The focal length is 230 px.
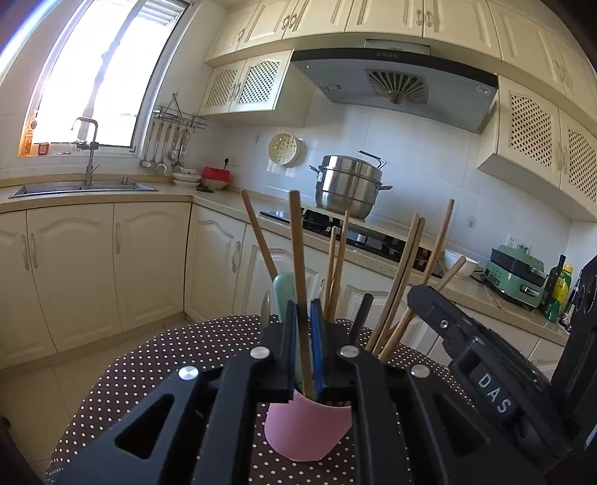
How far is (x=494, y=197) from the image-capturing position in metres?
0.854

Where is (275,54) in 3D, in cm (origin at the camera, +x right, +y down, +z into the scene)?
(-15.1, -118.8, 101.8)

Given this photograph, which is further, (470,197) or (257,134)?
(257,134)

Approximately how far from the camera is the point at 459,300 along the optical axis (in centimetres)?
54.9

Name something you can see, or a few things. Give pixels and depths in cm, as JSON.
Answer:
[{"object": "pink cup", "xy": [308, 429], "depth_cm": 13.6}]

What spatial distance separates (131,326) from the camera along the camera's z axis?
91.6 cm

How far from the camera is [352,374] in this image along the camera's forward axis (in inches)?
2.81

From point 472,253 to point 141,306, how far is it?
1.748 meters

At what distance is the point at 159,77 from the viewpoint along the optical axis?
101.2 cm

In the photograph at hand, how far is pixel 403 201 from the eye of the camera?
1.113m

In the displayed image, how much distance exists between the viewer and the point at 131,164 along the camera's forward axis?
1121 millimetres

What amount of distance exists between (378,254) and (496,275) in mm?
524

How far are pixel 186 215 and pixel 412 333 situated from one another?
44.19 inches

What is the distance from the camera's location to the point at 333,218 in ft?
2.980

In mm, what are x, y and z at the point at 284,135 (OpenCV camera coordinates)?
(-107, -741, 1363)

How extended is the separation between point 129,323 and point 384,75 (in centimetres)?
173.3

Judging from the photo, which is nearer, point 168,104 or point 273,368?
point 273,368
